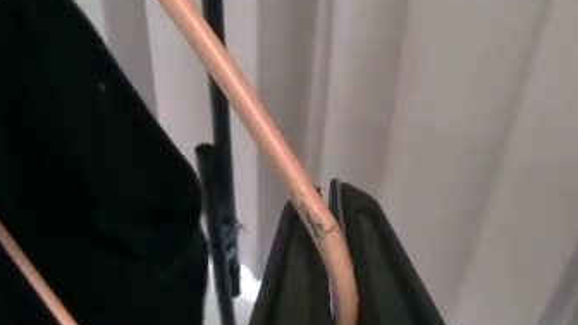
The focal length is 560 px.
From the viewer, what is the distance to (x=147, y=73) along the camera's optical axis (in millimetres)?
1248

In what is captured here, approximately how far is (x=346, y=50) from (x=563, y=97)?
0.366 m

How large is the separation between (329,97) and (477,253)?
416mm

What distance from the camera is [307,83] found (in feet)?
3.696

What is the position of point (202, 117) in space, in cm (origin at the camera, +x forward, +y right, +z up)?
(123.3, -18.9, 9.6)

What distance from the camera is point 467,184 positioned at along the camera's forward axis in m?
1.009

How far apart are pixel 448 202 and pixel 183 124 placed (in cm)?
60.1

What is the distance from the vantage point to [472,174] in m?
0.995

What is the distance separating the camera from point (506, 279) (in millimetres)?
1059

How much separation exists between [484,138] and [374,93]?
0.213m

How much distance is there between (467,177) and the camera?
1001 mm

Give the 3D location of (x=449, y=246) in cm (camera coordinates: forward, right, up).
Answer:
(110.0, 31.8, -16.7)

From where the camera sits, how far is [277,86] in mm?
1109

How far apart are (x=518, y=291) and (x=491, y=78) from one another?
1.414 feet

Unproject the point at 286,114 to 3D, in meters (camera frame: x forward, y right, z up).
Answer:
(1.148, -0.005, 0.096)

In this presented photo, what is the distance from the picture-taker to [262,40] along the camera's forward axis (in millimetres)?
1041

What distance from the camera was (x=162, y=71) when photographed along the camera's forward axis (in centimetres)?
121.6
